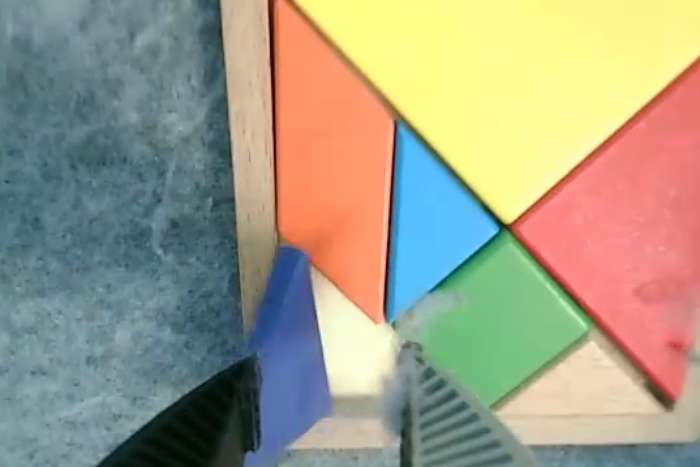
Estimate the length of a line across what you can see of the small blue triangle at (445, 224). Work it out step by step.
Actual span ≈ 2.4 cm
Opposite edges: (391, 221), (498, 227)
Span in the image = sqrt((498 - 391)^2 + (227 - 221)^2) = 107 px
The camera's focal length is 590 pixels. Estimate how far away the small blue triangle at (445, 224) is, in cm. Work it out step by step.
Depth = focal length * actual span / span in the image = 590 * 2.4 / 107 = 13.2 cm
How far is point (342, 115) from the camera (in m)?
0.125
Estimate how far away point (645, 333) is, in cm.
14.1
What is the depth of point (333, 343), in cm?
15.3
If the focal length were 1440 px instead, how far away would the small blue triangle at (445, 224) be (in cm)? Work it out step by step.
Depth = focal length * actual span / span in the image = 1440 * 2.4 / 107 = 32.3 cm
